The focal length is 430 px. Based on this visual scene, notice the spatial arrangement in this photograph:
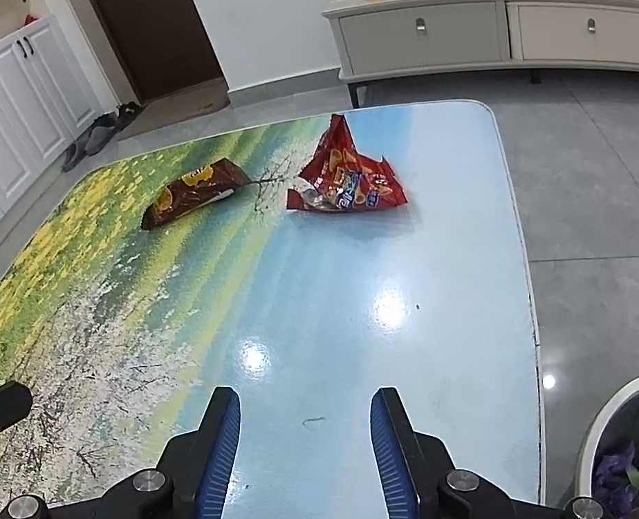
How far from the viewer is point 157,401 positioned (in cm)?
24.5

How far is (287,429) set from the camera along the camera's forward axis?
8.31 inches

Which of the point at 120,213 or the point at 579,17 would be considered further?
the point at 579,17

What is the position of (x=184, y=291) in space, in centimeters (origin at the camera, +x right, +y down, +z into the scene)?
(-10.3, 2.4, 31.5)

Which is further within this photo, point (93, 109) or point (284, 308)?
point (93, 109)

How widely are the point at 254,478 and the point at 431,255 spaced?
17.4 cm

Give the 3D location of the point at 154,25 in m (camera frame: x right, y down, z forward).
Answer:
(-1.029, -1.517, 2.293)

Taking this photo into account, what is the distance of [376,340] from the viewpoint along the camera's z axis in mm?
237

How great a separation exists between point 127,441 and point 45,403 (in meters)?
0.10

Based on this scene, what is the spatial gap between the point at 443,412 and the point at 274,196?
0.24m

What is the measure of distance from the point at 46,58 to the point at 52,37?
0.557ft

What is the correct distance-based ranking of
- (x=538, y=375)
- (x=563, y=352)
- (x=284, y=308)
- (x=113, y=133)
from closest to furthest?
(x=538, y=375), (x=284, y=308), (x=563, y=352), (x=113, y=133)

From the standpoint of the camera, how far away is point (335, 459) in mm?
192

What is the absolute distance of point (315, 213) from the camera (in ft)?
1.11

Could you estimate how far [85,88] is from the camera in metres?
2.39

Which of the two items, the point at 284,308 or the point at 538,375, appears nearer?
the point at 538,375

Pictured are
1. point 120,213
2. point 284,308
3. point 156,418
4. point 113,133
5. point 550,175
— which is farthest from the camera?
point 113,133

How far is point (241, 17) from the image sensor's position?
165.5 cm

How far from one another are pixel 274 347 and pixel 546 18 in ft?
5.00

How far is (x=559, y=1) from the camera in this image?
1102 millimetres

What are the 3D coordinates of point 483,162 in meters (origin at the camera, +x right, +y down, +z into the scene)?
(0.136, -0.082, 0.331)

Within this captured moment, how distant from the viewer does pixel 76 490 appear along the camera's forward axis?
0.679 ft

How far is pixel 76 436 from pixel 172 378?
8.5cm
